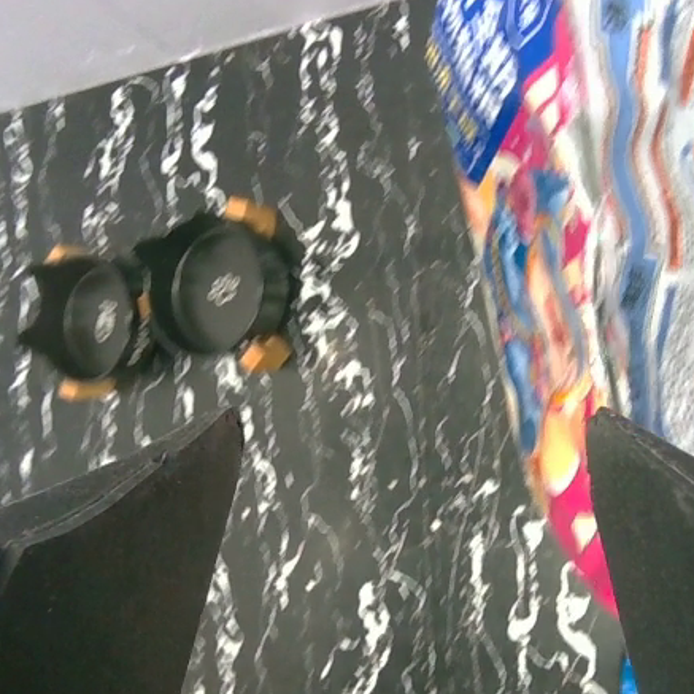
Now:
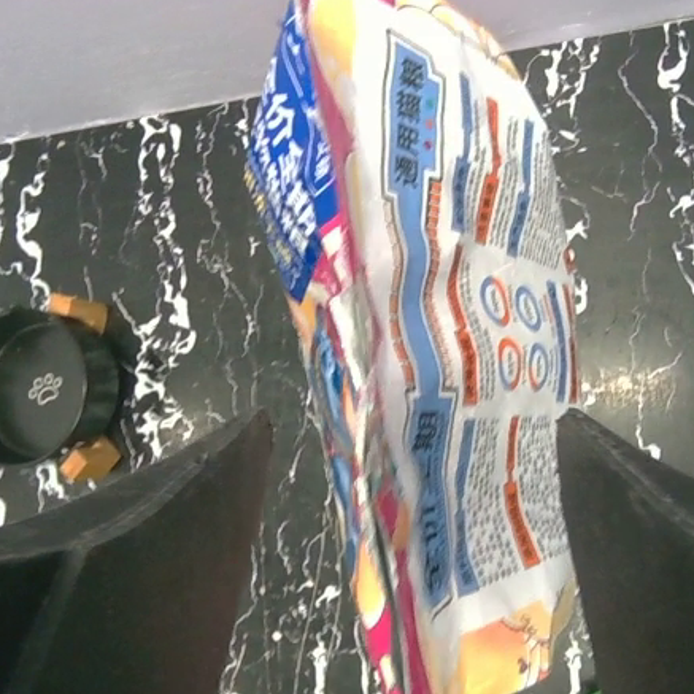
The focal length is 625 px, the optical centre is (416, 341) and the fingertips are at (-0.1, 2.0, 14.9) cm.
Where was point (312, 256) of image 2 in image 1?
[504, 123]
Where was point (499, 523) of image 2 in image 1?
[693, 400]
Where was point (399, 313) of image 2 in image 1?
[610, 161]
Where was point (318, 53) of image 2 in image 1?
out of view
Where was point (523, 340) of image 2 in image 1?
out of view
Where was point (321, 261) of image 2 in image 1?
[516, 124]
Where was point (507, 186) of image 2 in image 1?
out of view
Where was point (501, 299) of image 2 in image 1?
out of view
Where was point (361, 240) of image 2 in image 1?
[584, 74]
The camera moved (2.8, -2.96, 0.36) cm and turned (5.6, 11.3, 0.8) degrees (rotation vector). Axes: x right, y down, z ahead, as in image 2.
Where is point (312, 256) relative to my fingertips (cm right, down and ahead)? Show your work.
In image 1: (504, 123)
Lens distortion: small
Without the rotation = (504, 123) rotated by (-5.6, -11.3, -0.8) degrees = (377, 191)
Disparity in x = 377 - 312 = 65 px
Pixels from centre = 377 - 416 = -39 px
Depth = (focal length × move right - pixels from centre × move ahead) / disparity = (625 × 2.8 - (-39) × 0.36) / 65 = (1750 - (-14.04)) / 65 = 1764.04 / 65 = 27.1 cm
Right of the camera = (x - centre x) × depth / focal length = (312 - 416) × 27.1 / 625 = -4.5 cm
Down from the camera = (y - centre y) × depth / focal length = (256 - 341) × 27.1 / 625 = -3.7 cm
Offset = (right, down, depth) - fingertips = (-4.5, -3.7, 27.1) - (-0.1, 2.0, 14.9) = (-4.4, -5.7, 12.2) cm
Between the fingers? no
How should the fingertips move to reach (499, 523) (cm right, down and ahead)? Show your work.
In image 1: (693, 400)
Lens distortion: small
Without the rotation = (693, 400) rotated by (-5.6, -11.3, -0.8) degrees = (559, 454)
Disparity in y = 454 - 523 = -69 px
Pixels from centre = 454 - 341 = 113 px
Depth = (focal length × move down - pixels from centre × move ahead) / disparity = (625 × (-2.96) - 113 × 0.36) / (-69) = (-1850 - 40.68) / (-69) = -1890.68 / (-69) = 27.4 cm
Right of the camera = (x - centre x) × depth / focal length = (499 - 416) × 27.4 / 625 = 3.6 cm
Down from the camera = (y - centre y) × depth / focal length = (523 - 341) × 27.4 / 625 = 8.0 cm
Offset = (right, down, depth) - fingertips = (3.6, 8.0, 27.4) - (-0.1, 2.0, 14.9) = (3.7, 6.0, 12.5) cm
Between the fingers? no
